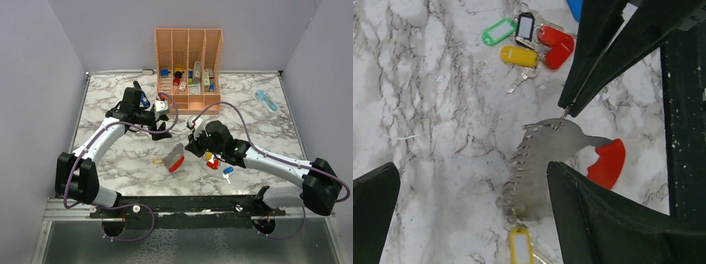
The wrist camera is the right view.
how far sideways is the yellow-tagged key at (521,251) from the tool tip
Right: 42 mm.
Along the viewing direction, how far away is the yellow-tagged key at (521,251)?
Roughly 299 mm.
